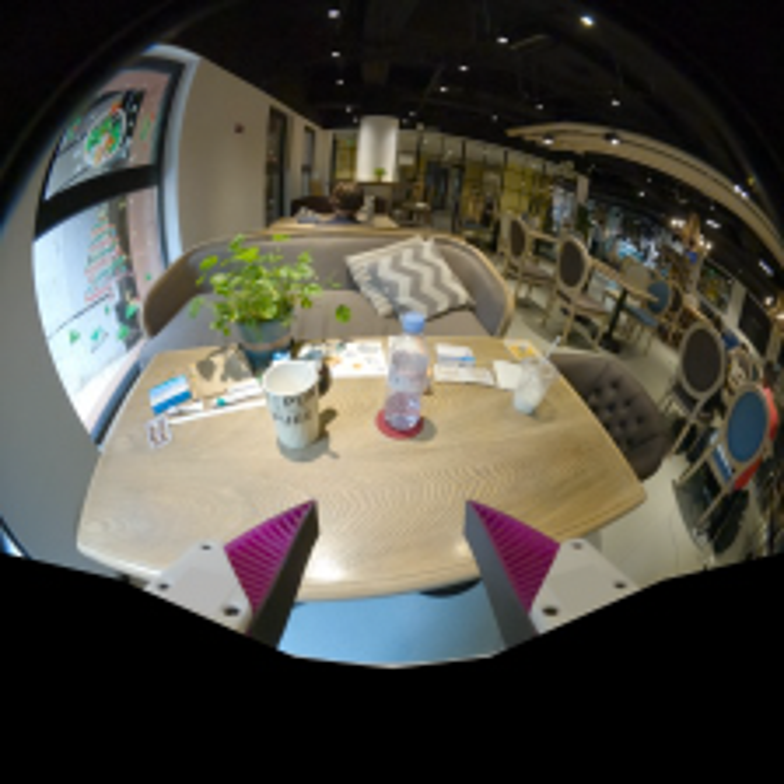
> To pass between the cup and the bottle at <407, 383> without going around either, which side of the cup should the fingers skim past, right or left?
right
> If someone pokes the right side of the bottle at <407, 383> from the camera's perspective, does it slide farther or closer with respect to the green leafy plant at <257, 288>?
closer
